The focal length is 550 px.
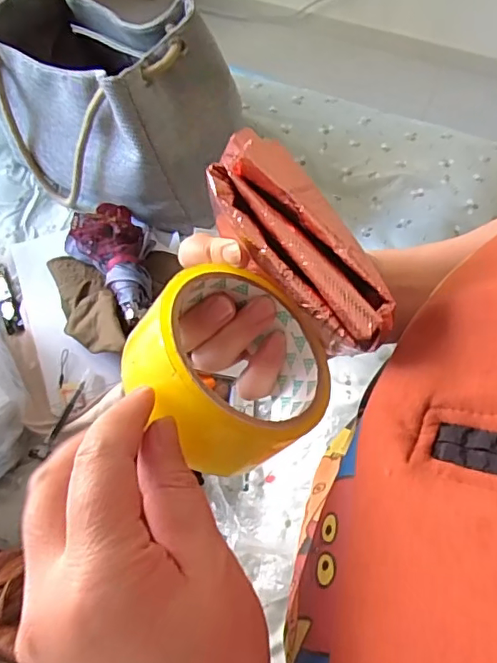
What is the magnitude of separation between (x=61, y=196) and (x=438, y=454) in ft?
3.064

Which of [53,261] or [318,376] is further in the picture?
[53,261]

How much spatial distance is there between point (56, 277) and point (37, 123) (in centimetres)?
26.7

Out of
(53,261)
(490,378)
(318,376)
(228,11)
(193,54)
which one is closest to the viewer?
(490,378)

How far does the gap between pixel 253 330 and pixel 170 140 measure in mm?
568

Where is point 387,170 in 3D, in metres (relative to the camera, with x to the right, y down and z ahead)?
(0.229, -0.265, 0.893)

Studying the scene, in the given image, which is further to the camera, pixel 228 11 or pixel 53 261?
pixel 228 11

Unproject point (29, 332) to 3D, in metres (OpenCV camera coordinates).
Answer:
(-0.331, 0.001, 0.840)

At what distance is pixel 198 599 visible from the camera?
0.176 metres

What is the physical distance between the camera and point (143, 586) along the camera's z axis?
0.167 meters

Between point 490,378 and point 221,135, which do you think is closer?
point 490,378

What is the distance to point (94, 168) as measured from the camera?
0.878 m

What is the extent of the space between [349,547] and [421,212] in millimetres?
730

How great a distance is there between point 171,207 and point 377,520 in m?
0.731

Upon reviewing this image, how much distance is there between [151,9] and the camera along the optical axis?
2355 mm

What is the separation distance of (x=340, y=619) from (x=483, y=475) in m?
0.070

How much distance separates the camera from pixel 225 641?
6.87 inches

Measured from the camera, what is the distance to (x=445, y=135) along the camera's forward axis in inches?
36.07

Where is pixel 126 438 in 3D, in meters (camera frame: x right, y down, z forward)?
(-0.043, 0.037, 0.194)

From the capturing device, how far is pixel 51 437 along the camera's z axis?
704mm

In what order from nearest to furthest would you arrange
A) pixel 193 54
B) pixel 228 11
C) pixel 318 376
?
pixel 318 376 < pixel 193 54 < pixel 228 11

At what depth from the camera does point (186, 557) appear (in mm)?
187

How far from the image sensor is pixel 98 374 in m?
0.779
